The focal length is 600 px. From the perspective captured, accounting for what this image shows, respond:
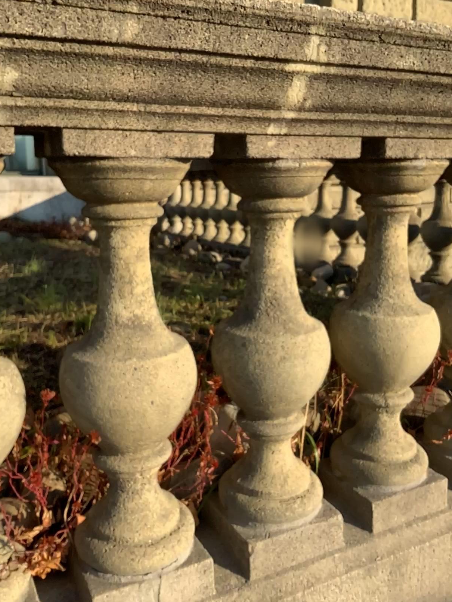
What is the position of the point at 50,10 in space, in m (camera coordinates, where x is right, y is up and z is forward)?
(-0.18, 0.30, 0.62)

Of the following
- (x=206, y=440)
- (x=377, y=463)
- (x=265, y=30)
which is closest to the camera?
(x=265, y=30)

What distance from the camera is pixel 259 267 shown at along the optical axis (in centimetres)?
97

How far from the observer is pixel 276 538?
102 centimetres

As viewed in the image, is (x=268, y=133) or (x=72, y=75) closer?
(x=72, y=75)

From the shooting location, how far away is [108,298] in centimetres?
86

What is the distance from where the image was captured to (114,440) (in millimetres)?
878

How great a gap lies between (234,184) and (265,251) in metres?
0.12

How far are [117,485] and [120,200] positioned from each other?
0.44 meters

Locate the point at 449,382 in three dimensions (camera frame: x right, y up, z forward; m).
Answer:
(0.48, -0.18, 1.29)

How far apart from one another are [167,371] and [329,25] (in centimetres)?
51

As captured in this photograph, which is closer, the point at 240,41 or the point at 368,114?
the point at 240,41

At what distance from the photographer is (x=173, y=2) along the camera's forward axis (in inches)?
26.3

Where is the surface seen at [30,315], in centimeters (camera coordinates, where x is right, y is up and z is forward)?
(-69, -5, 213)

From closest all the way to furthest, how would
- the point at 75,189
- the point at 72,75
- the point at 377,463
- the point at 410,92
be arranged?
1. the point at 72,75
2. the point at 75,189
3. the point at 410,92
4. the point at 377,463

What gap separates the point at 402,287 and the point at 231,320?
1.11ft

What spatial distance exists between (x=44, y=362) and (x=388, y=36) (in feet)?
4.39

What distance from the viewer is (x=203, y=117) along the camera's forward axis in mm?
781

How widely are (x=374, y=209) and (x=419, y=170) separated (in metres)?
0.10

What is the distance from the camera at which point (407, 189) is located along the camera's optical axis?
104cm

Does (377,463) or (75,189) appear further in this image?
(377,463)

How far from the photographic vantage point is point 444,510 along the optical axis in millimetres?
1174

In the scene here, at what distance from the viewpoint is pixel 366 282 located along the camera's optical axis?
43.9 inches
